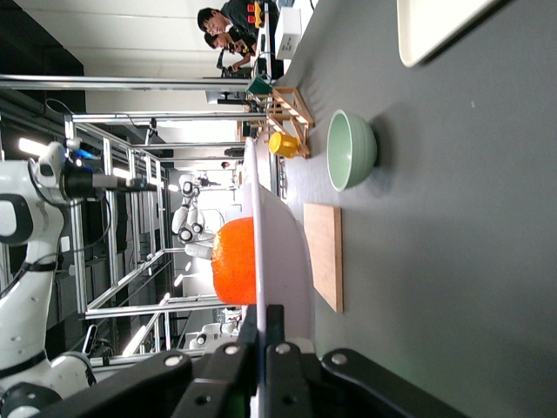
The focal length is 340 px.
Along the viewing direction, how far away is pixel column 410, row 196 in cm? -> 44.8
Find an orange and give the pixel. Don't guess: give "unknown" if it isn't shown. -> column 236, row 262
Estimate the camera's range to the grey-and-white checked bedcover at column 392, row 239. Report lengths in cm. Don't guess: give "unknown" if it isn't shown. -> unknown
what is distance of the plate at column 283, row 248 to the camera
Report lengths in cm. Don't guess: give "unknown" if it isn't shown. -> 17.7
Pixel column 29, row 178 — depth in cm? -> 67.3
